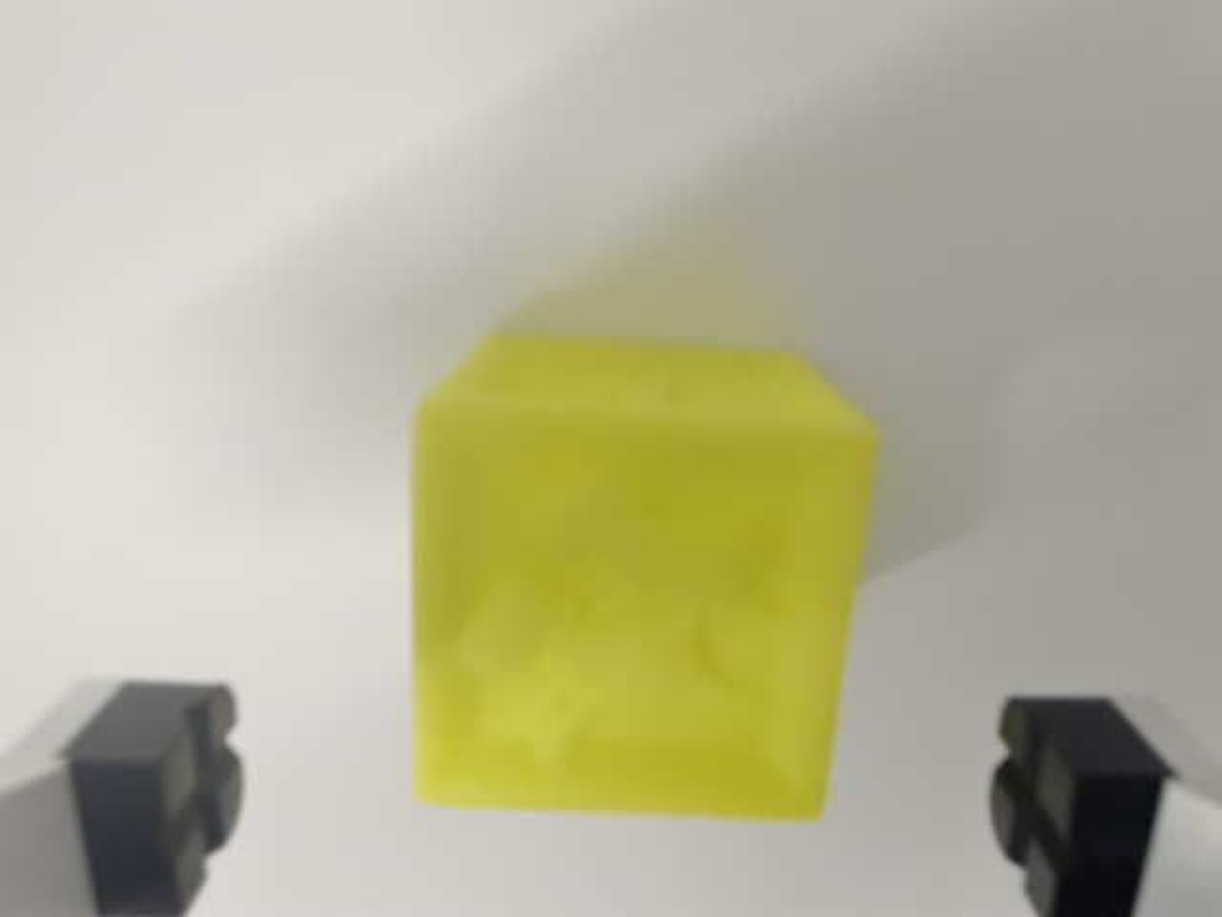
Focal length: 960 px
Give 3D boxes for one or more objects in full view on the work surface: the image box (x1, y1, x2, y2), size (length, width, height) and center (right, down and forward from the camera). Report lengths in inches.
1. yellow cube block: [412, 334, 876, 818], [2.1, 2.0, 2.1], [0.1, 0.5, 5.5] in

